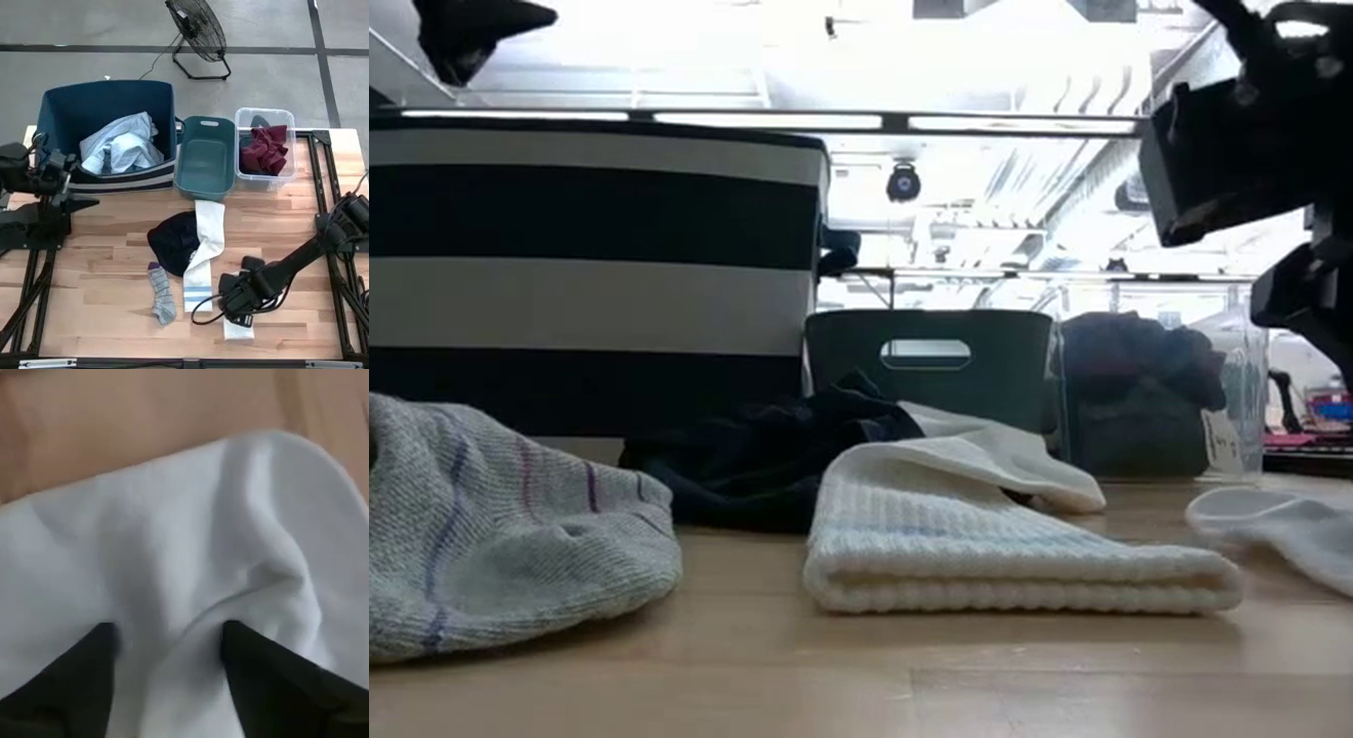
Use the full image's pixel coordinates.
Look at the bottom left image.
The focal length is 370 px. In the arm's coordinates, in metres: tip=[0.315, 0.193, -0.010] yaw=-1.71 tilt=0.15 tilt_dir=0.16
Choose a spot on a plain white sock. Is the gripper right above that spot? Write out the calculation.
Plain white sock: at (109, 549)
Going straight down, the gripper lands at: (172, 636)
Error right in the image: about -0.018 m
Error up in the image: about 0.027 m
Image right, in the arm's axes = (cos(yaw), sin(yaw)) = (cos(-1.71), sin(-1.71)) = (-0.139, -0.990)
Image up, in the arm's axes = (-sin(yaw), cos(yaw)) = (0.990, -0.139)
Move = error right * image right + error up * image up = -0.018 * (-0.139, -0.990) + 0.027 * (0.990, -0.139) = (0.029, 0.014) m
Goal = tip + move = (0.315, 0.193) + (0.029, 0.014) = (0.344, 0.207) m
Distance to move = sqrt(0.029^2 + 0.014^2) = 0.032 m
Lined up (within 0.02 m)? 0.032 >= 0.02, so no
